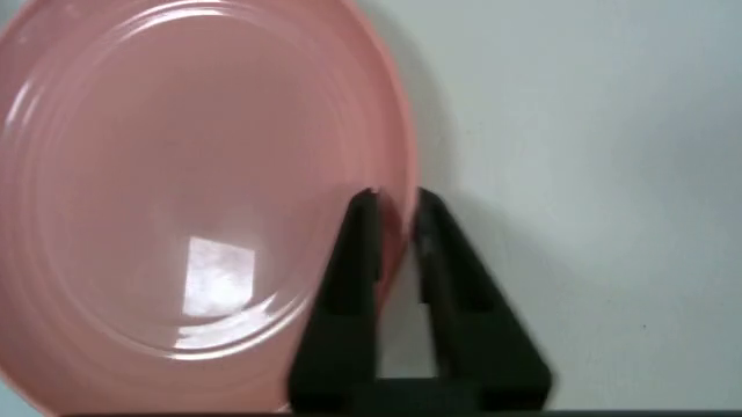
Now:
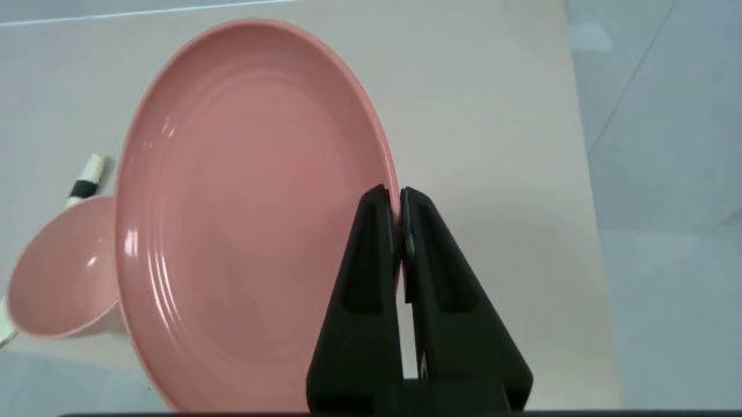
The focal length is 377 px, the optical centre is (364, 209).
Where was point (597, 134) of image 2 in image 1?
out of view
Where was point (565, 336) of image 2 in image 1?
out of view
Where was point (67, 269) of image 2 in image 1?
out of view
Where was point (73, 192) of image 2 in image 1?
out of view
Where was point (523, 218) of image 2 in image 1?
out of view
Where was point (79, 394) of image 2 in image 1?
out of view
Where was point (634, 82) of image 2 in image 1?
out of view
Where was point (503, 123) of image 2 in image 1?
out of view
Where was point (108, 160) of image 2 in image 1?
out of view
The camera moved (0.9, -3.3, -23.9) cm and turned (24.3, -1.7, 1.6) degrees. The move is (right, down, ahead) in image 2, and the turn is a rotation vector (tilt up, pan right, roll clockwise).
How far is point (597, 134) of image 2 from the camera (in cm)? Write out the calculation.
In image 1: out of view, so can't triangulate
Depth ~ 82.4 cm
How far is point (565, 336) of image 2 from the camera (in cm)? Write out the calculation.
In image 1: out of view, so can't triangulate
Depth ~ 31.8 cm
